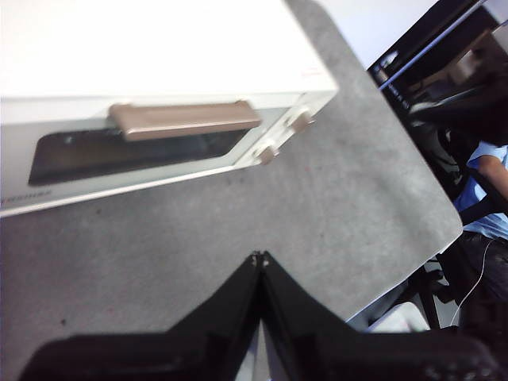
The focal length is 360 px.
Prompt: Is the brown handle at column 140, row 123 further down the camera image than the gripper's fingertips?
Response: no

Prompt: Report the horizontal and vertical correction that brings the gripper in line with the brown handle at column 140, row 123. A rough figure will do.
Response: 85 mm left; 27 mm up

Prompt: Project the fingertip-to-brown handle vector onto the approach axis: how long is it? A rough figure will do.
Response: roughly 149 mm

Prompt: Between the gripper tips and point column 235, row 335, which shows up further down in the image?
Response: point column 235, row 335

